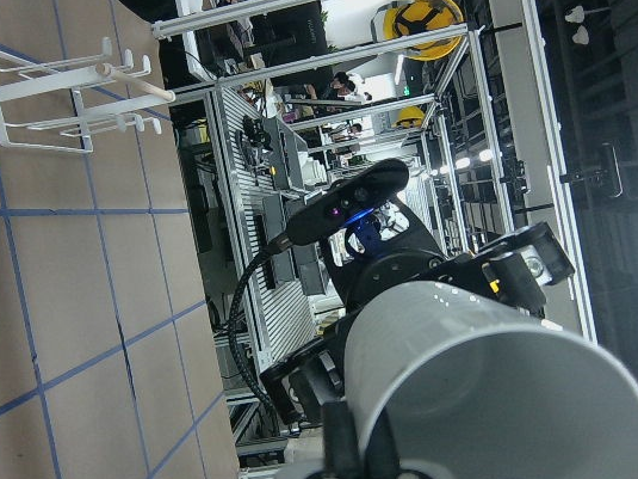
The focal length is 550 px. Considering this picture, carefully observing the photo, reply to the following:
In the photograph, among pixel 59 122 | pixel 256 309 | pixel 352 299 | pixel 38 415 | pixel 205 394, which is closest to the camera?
pixel 352 299

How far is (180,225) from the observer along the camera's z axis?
53.62 inches

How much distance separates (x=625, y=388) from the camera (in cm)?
14.9

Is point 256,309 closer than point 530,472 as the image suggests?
No

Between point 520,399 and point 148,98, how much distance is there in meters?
0.865

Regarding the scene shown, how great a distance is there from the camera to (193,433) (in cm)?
121.2

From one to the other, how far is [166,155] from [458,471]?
1258 mm

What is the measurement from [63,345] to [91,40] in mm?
603

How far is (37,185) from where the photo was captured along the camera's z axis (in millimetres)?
808

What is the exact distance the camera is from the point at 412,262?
12.50 inches

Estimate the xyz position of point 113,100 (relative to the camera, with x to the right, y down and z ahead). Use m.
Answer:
(-0.406, -0.274, 1.088)

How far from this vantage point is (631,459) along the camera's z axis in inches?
5.97

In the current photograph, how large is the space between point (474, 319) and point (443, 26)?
2.107 metres

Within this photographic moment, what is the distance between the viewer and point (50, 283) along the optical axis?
0.796 m

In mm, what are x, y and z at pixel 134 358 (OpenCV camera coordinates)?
(-337, 218, 1005)

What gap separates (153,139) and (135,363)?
54.2 centimetres

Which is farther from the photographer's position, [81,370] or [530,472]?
[81,370]

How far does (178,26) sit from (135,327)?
2.597 feet

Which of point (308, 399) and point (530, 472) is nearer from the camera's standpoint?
point (530, 472)

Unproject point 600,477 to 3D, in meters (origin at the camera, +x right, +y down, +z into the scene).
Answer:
(0.081, 0.069, 0.161)

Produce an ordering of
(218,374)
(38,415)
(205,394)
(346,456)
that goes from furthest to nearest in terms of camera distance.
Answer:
(218,374)
(205,394)
(38,415)
(346,456)

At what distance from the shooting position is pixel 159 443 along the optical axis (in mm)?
1043

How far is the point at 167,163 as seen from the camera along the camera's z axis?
1346 mm
